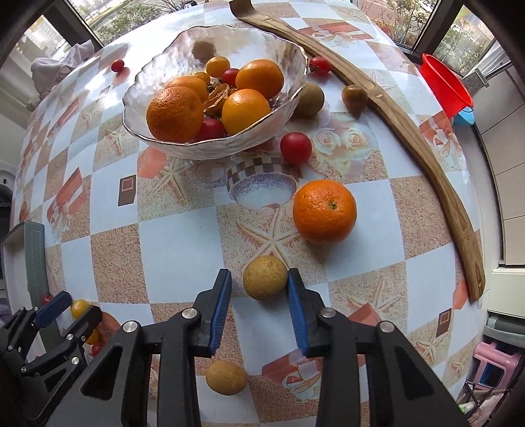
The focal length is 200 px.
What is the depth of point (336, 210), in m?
0.099
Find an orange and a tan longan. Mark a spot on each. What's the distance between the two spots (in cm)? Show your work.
Orange: pixel (324, 211), depth: about 9.9 cm
Tan longan: pixel (265, 277), depth: about 10.9 cm
Difference in the image plane: about 4.7 cm
Depth difference = 10.9 - 9.9 = 1.0 cm
Distance = sqrt(difference in the image plane^2 + depth difference^2) = sqrt(4.7^2 + 1.0^2) = 4.8 cm
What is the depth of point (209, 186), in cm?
13.9
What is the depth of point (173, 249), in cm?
13.5
